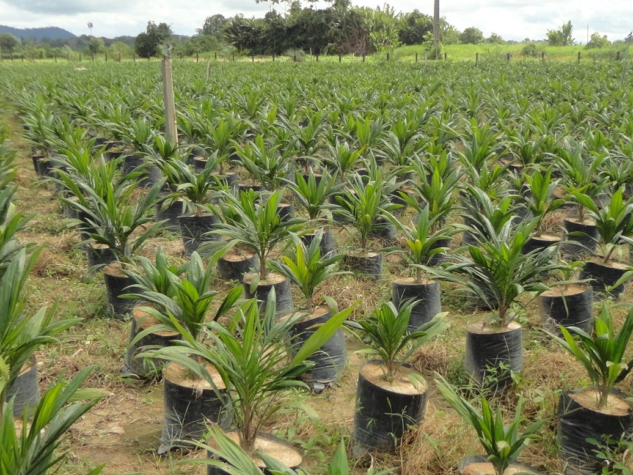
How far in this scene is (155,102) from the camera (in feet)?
38.6

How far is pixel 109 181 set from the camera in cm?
487

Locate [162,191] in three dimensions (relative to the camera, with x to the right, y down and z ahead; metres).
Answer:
(-1.76, -0.53, 7.82)

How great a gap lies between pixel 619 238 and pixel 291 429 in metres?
2.26

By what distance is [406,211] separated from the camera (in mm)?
6221

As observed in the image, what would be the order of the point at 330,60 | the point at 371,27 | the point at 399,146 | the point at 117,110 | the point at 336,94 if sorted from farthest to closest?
the point at 371,27
the point at 330,60
the point at 336,94
the point at 117,110
the point at 399,146

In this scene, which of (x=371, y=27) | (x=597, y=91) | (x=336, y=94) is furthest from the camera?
(x=371, y=27)

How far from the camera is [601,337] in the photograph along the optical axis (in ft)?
7.93

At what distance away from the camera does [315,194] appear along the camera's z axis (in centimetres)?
470

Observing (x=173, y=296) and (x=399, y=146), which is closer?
(x=173, y=296)

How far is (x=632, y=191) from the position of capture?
22.7 ft

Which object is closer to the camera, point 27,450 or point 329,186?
point 27,450

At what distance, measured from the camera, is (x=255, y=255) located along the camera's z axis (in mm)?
4769

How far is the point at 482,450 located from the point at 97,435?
67.4 inches

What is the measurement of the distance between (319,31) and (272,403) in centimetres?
4710

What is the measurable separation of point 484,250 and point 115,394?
6.65 feet

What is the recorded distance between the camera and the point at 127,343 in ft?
12.8

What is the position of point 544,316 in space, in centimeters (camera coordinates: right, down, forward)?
(139, 48, 396)

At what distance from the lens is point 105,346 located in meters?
3.87

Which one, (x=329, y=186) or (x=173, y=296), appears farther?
(x=329, y=186)

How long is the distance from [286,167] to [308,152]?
3.61 feet

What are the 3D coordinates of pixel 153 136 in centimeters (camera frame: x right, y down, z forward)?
(-179, -111, 752)

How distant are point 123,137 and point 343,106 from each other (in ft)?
11.8
